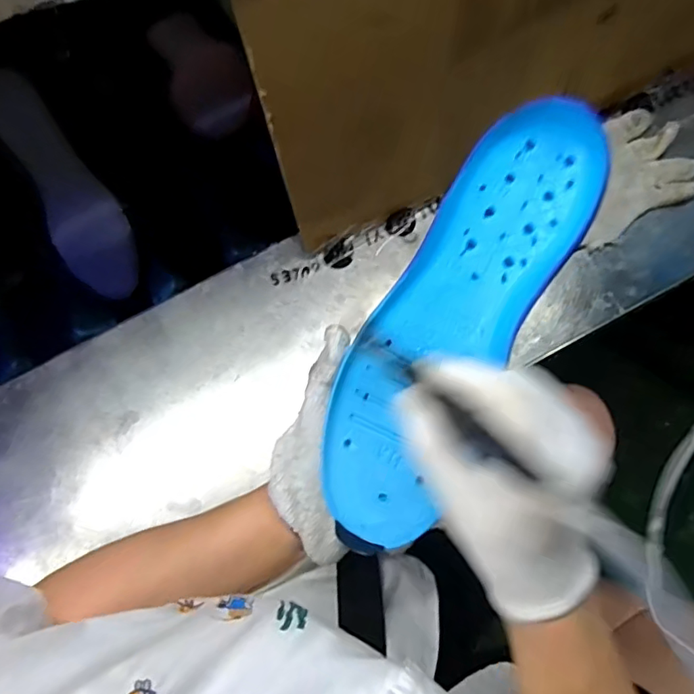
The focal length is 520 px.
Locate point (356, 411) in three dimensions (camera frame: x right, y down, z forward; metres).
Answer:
(0.006, 0.042, 0.344)

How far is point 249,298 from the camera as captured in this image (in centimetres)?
57.1

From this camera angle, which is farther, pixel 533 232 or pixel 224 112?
pixel 224 112

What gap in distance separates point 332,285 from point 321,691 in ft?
1.28

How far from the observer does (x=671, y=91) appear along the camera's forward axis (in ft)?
1.93

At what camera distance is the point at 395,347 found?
34.5 centimetres

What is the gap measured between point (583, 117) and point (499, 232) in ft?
0.25

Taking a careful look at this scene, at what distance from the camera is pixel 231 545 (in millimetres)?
363

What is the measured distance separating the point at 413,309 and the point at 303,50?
0.606 ft

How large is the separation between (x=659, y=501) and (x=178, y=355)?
0.46 meters

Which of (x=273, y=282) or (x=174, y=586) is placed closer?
(x=174, y=586)

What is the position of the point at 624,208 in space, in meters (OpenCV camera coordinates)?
(0.293, -0.146, 0.553)

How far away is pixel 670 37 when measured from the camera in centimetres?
51.0

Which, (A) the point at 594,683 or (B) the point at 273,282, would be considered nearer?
(A) the point at 594,683

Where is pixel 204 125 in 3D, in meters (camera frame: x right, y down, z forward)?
(-0.143, -0.221, 0.525)

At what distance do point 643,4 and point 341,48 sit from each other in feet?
0.93

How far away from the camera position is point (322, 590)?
379 millimetres

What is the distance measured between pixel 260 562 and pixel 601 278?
0.43m

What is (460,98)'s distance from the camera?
45.0cm

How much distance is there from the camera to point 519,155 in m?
0.33

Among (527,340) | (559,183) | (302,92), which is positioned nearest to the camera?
(559,183)

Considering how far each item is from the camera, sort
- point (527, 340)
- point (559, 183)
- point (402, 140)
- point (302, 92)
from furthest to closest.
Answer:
point (527, 340), point (402, 140), point (302, 92), point (559, 183)

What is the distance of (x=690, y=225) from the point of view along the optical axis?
553 millimetres
